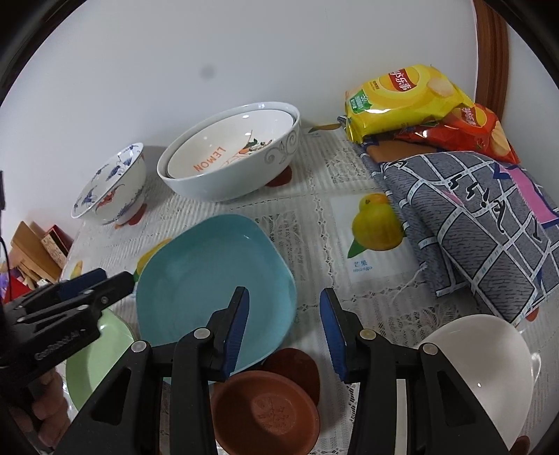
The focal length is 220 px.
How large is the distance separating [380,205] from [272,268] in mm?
122

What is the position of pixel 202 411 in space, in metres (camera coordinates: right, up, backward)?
(-0.022, -0.047, -0.041)

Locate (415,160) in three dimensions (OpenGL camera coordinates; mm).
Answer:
(130, 78, -174)

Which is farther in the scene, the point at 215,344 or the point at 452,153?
the point at 452,153

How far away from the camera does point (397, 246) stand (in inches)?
7.00

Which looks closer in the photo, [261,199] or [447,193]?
[447,193]

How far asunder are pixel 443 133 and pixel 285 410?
34.9 centimetres

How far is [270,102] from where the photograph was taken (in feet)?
0.909

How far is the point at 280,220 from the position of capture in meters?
0.219

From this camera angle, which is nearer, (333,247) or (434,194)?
(434,194)

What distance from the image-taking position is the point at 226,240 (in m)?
0.204

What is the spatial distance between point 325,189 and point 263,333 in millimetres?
164

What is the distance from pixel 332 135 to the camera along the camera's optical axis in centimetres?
31.0

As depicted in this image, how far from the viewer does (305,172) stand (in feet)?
0.863

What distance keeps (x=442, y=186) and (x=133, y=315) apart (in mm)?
344

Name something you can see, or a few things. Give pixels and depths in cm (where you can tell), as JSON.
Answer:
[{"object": "green plate", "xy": [94, 354]}, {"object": "blue-and-white bowl", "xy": [112, 186], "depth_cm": 21.9}, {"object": "plain white bowl", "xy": [482, 364]}, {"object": "folded checked cloth", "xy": [472, 217]}, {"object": "square blue plate", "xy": [210, 277], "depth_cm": 19.2}]

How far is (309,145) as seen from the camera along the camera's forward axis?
0.989 feet

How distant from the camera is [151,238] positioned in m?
0.255
